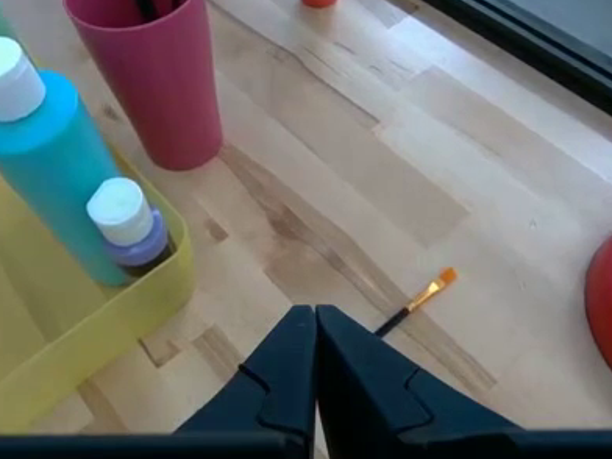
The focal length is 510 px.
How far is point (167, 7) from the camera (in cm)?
30.7
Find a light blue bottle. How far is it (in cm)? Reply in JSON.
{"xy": [33, 130], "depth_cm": 21.0}
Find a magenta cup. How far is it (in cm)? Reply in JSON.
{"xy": [150, 55], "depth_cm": 26.9}
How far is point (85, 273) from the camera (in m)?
0.33
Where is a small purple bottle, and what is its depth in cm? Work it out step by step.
Location: (130, 224)
Opposite edges: (106, 238), (155, 209)
Span in the image = sqrt((155 - 106)^2 + (238 - 209)^2) = 57 px
Physical span: about 2.6 cm
Depth = focal length * physical span / span in the image = 510 * 2.6 / 57 = 23.3 cm
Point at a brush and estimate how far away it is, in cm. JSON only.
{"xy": [445, 278], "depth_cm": 31.4}
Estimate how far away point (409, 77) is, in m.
0.40
